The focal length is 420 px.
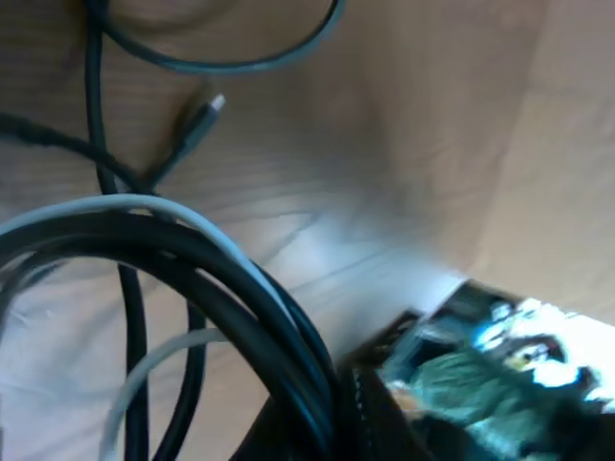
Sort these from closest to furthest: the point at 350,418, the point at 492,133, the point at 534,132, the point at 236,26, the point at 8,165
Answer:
the point at 350,418, the point at 8,165, the point at 236,26, the point at 492,133, the point at 534,132

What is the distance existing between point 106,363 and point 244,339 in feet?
0.52

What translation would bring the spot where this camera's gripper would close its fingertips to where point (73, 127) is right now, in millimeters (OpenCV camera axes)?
(-89, -72, 61)

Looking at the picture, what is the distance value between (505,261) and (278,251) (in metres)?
0.70

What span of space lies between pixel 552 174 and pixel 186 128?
0.75 m

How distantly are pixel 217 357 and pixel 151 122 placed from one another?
0.16 meters

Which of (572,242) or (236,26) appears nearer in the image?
(236,26)

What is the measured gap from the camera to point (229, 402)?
0.29m

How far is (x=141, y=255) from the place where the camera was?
0.08 metres

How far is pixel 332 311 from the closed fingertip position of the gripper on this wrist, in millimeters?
292

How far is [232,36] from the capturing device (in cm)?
20.0

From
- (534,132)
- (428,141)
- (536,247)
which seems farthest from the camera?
(536,247)

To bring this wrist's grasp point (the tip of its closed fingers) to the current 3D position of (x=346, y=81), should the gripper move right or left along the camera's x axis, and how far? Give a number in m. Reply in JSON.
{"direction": "right", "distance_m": 0.024}

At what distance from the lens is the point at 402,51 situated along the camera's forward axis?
0.34m

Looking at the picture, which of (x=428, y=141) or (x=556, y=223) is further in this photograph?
(x=556, y=223)

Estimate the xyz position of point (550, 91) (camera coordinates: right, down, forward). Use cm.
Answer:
(42.8, -24.5, 71.2)

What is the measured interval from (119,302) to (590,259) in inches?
32.33

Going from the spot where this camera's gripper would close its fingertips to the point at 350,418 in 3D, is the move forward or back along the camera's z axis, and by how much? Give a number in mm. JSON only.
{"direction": "back", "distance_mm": 22}

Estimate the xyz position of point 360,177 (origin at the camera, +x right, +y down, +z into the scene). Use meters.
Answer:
(0.045, -0.044, 0.347)

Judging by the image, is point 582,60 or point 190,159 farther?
point 582,60

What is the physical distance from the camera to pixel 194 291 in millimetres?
80

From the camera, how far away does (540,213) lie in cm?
77.5

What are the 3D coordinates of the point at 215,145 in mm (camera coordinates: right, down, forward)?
(-46, -43, 213)

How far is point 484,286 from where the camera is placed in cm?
87.7

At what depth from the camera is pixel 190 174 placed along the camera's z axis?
20.6 cm

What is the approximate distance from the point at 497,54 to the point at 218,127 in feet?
1.60

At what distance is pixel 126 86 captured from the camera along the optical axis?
16.7 cm
